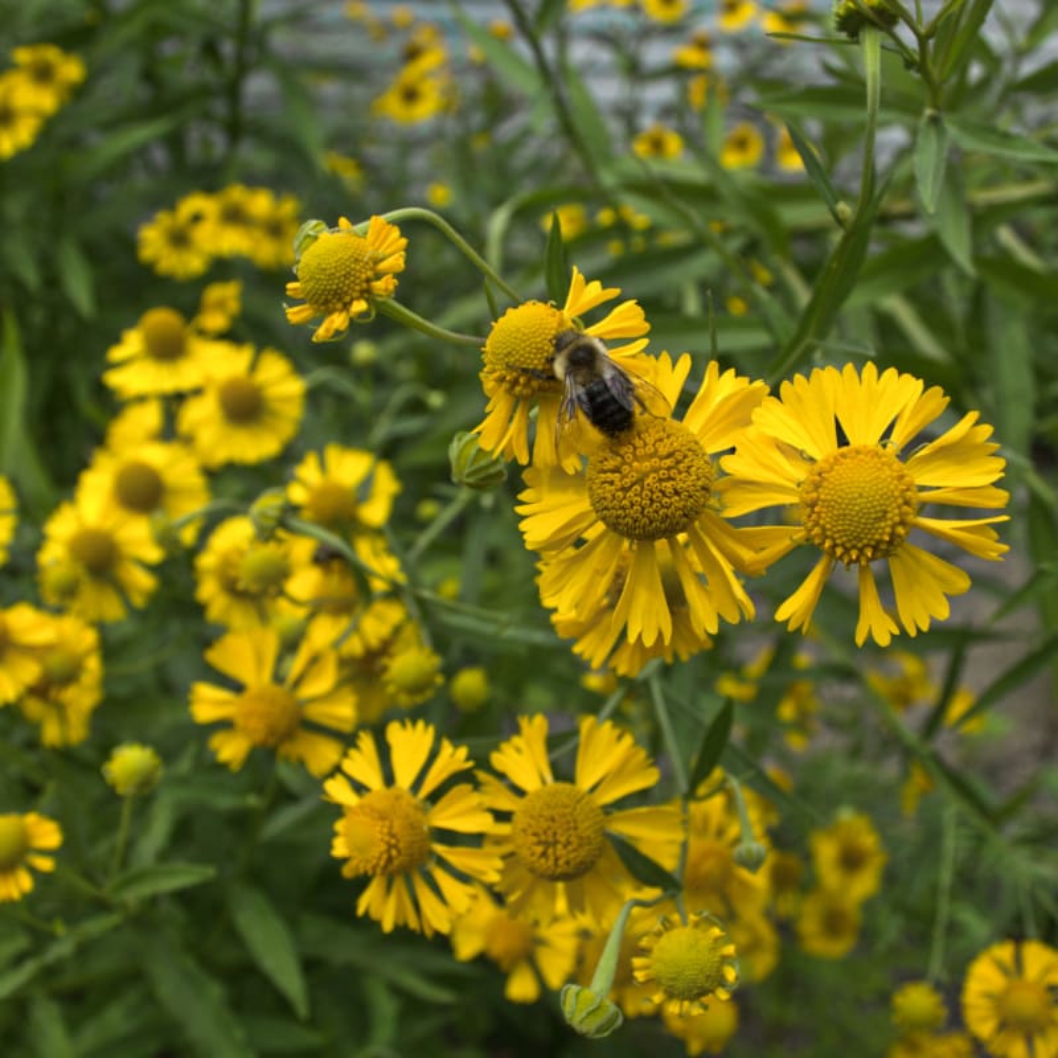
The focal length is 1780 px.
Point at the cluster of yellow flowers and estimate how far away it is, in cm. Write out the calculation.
Position in the image: (221, 230)
Edge pixels: (139, 245), (296, 218)
Span in the image = √((296 − 139)² + (245 − 218)²) = 159 px
True span ≈ 5.7 cm
Depth = focal length × true span / span in the image = 1780 × 5.7 / 159 = 63.8 cm
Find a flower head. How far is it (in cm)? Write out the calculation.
Position in the image: (868, 488)
Edge pixels: (767, 398), (968, 583)
Span in the image = √((968 − 767)² + (583 − 398)²) = 273 px
True span ≈ 4.3 cm
Depth = focal length × true span / span in the image = 1780 × 4.3 / 273 = 28.0 cm
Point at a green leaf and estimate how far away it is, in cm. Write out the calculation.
Position in the image: (269, 943)
Edge pixels: (237, 885), (307, 1016)
Span in the image = √((307 − 237)² + (1016 − 885)²) = 149 px
True span ≈ 3.3 cm
Depth = focal length × true span / span in the image = 1780 × 3.3 / 149 = 39.4 cm
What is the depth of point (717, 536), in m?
0.285
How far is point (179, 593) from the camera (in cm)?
47.9
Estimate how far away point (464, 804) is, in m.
0.329
